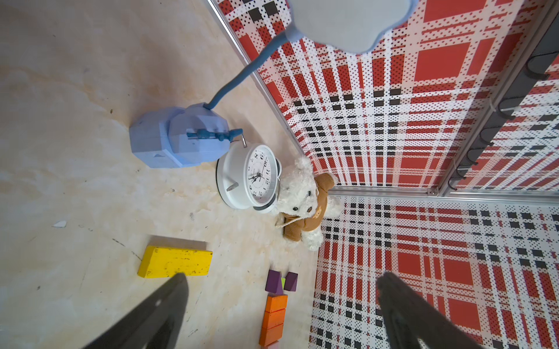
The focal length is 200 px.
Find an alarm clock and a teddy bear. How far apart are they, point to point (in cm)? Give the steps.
Alarm clock: at (247, 172), depth ≈ 29.7 cm
Teddy bear: at (305, 204), depth ≈ 43.4 cm
Offset across the image ≈ 12.3 cm
Depth offset = 43.4 − 29.7 = 13.7 cm
Straight-line distance = √(offset across the image² + depth offset²) = √(12.3² + 13.7²) = 18.4 cm
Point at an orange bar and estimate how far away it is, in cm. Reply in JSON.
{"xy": [274, 318], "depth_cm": 45.0}
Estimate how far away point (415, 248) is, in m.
0.733
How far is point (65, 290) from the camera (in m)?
0.162
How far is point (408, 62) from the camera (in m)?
0.367
